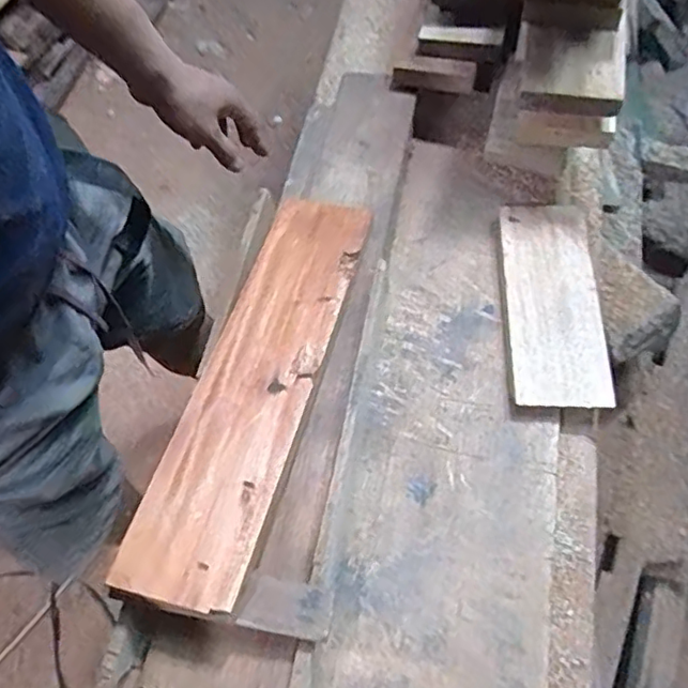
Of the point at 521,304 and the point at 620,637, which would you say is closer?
the point at 521,304

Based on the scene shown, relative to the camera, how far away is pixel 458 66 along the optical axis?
841 millimetres

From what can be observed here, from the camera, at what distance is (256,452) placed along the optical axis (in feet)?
1.88

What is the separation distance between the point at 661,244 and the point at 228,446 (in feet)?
3.67

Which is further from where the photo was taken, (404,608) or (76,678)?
(76,678)

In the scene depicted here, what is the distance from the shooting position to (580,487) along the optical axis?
68.9cm

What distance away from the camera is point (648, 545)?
109.3 cm

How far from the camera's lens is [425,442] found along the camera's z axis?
702 mm

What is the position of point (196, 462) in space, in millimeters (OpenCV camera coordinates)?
(-130, 104, 568)

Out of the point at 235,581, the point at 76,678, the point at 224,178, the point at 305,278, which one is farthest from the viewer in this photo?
the point at 224,178

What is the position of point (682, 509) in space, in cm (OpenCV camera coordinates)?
(59.5, 29.2, 113.5)

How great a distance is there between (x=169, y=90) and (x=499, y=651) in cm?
59.6

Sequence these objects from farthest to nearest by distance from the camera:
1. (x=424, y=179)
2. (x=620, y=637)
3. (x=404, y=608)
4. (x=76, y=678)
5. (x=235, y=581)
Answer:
(x=76, y=678) → (x=620, y=637) → (x=424, y=179) → (x=404, y=608) → (x=235, y=581)

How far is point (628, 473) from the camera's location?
1110 millimetres

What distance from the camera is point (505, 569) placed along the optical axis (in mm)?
634

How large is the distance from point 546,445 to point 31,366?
518 mm

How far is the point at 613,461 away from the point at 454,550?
0.58 m

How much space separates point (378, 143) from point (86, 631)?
1.02 metres

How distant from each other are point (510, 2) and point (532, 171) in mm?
209

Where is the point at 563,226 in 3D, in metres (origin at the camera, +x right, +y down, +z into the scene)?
(0.273, -0.146, 0.805)

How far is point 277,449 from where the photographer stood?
22.63 inches

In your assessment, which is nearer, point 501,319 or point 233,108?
point 233,108

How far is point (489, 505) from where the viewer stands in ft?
2.18
